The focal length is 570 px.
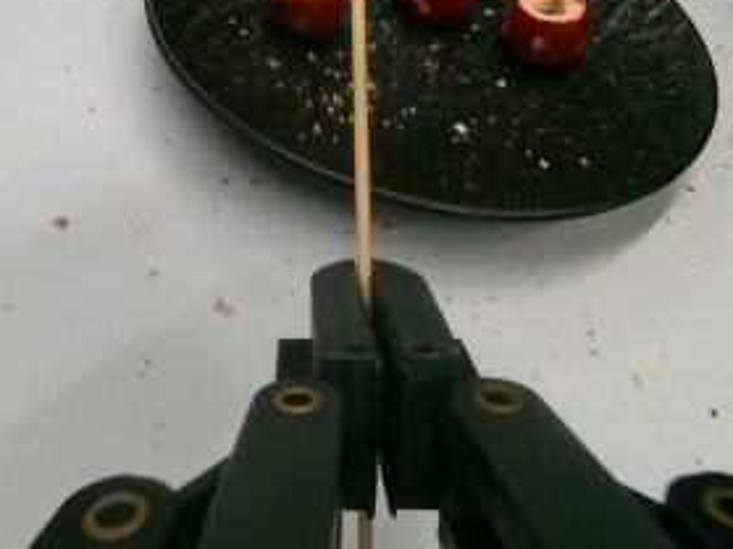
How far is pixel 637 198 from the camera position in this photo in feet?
0.577

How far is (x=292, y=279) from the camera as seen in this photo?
0.530ft

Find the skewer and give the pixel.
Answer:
[358, 158]

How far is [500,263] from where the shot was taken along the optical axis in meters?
0.181

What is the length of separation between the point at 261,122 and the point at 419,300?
0.311 feet

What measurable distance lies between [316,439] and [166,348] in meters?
0.090

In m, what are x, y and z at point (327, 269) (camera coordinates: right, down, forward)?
(-0.008, -0.001, 0.106)

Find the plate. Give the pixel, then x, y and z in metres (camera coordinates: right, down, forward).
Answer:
[600,145], at (0.076, -0.042, 0.197)

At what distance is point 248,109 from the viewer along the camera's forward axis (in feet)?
0.542

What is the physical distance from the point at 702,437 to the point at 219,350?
0.130m

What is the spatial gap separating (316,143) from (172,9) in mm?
73

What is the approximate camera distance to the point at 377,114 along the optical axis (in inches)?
7.55

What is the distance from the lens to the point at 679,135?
200 mm

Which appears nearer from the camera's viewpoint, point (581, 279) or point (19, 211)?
point (19, 211)

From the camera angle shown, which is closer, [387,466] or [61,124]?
[387,466]

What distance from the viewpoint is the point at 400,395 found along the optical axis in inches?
3.04

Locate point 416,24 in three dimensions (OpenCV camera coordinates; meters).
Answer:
(0.019, -0.099, 0.228)

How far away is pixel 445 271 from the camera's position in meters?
0.174
